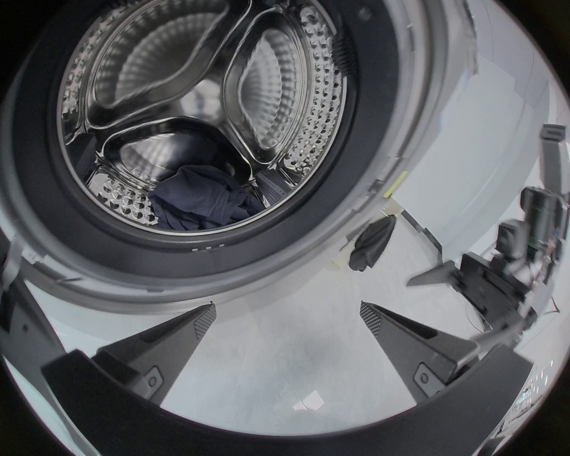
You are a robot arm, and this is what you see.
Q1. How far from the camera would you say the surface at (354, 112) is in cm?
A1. 13.4 cm

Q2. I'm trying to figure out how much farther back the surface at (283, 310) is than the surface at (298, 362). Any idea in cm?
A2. 10.9 cm

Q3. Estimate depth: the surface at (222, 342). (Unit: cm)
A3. 35.3 cm

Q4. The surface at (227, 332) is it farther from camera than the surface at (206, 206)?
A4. Yes

